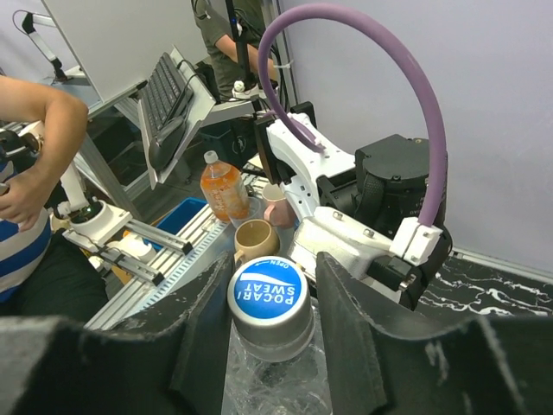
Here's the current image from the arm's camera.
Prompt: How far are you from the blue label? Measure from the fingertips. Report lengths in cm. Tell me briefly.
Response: The fingertips are 3.3 centimetres from the blue label.

